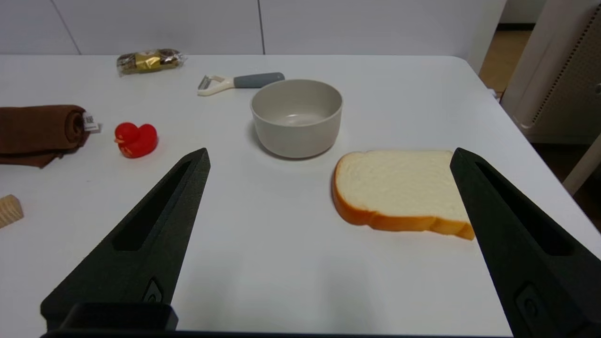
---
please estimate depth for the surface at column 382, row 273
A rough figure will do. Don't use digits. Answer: Twenty-seven centimetres
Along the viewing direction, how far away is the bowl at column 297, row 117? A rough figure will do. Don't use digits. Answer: Forty-four centimetres
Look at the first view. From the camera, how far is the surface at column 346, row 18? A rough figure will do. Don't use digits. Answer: Sixty centimetres
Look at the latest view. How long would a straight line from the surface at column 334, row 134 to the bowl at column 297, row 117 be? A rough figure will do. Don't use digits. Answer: Nine centimetres
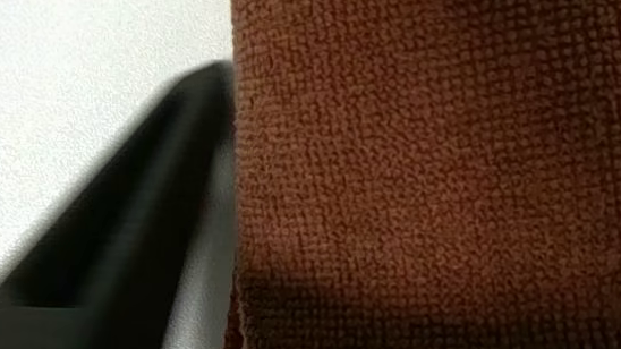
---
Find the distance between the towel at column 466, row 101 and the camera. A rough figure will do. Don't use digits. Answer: Nine centimetres
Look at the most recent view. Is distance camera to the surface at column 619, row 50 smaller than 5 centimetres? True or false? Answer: False
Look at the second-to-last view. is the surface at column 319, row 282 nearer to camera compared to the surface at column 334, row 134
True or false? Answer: True
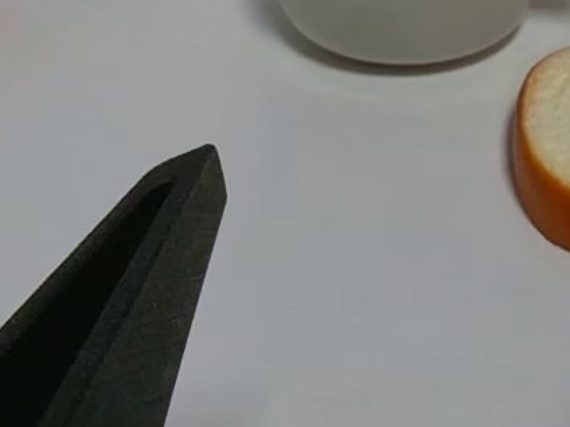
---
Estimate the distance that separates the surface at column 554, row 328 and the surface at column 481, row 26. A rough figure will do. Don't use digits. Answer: Fourteen centimetres
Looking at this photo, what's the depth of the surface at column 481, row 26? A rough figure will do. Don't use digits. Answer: Thirty-three centimetres
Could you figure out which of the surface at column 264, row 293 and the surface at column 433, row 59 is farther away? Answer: The surface at column 433, row 59
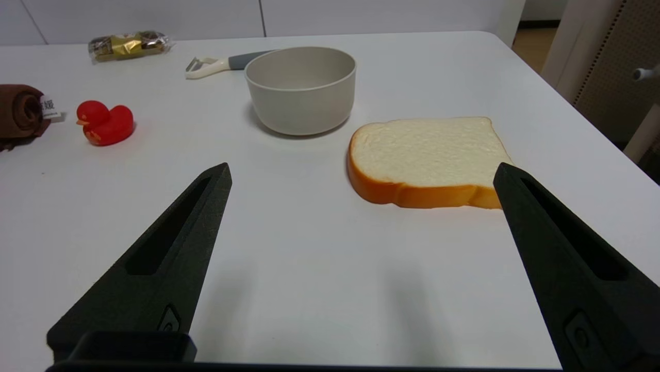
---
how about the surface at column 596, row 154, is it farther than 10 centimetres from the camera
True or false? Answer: True
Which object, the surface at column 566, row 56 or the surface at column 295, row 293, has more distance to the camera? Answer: The surface at column 566, row 56
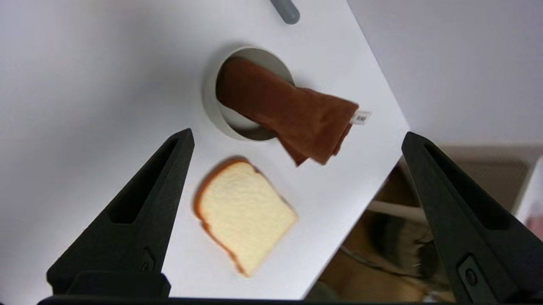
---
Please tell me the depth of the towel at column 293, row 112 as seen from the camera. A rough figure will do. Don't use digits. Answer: Thirty-one centimetres
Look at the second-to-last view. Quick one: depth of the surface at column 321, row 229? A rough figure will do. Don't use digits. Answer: Twenty-five centimetres
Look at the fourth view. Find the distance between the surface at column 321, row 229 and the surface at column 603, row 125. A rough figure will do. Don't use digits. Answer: One hundred sixty-eight centimetres
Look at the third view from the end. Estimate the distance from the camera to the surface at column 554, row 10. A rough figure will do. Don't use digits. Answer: Thirty-seven centimetres
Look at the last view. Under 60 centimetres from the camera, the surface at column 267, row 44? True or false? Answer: True
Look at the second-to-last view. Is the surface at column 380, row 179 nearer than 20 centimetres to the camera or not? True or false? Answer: False
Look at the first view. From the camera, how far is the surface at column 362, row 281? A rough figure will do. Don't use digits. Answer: Twenty-six centimetres
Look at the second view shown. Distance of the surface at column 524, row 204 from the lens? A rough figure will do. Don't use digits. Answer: Nine centimetres
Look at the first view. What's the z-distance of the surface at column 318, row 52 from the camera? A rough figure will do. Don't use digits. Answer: Sixty-four centimetres
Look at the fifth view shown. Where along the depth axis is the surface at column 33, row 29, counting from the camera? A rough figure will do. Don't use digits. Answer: Twenty-seven centimetres
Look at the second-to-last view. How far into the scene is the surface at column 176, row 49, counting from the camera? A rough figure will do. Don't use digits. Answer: Fifty-seven centimetres
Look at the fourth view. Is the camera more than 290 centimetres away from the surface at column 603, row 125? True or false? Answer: False
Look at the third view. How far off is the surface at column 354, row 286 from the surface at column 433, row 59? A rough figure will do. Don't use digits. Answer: Eleven centimetres
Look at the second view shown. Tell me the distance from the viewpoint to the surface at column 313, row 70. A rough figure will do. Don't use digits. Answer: Ten centimetres
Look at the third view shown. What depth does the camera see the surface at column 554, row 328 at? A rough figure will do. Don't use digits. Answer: Twenty-four centimetres
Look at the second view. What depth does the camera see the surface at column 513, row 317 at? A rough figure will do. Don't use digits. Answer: Nine centimetres
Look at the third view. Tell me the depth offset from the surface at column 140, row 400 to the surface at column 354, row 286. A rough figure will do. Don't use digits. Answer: Sixteen centimetres
